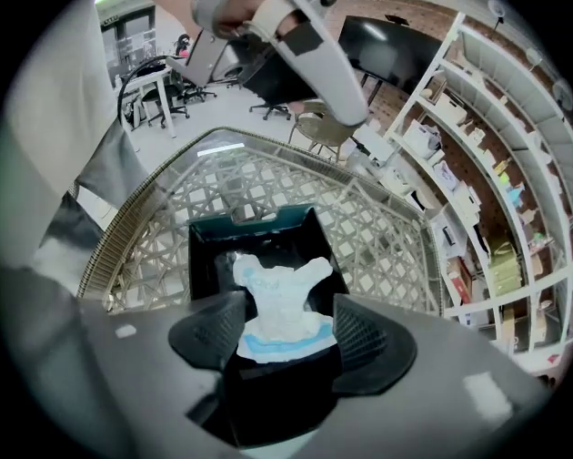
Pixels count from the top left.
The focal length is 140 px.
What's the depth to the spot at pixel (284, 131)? It's 1518 mm away.
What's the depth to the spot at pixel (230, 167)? It's 237 mm away.
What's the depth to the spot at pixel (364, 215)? It's 253 mm away.
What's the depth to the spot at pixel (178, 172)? It's 204 mm away.
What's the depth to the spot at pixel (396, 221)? It's 266 mm away.
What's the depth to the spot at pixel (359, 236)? It's 229 mm away.
